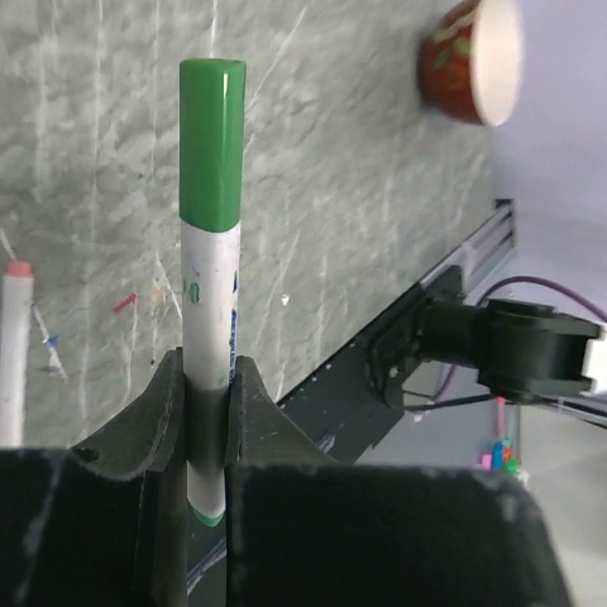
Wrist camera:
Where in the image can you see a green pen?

column 210, row 297

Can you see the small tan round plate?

No.

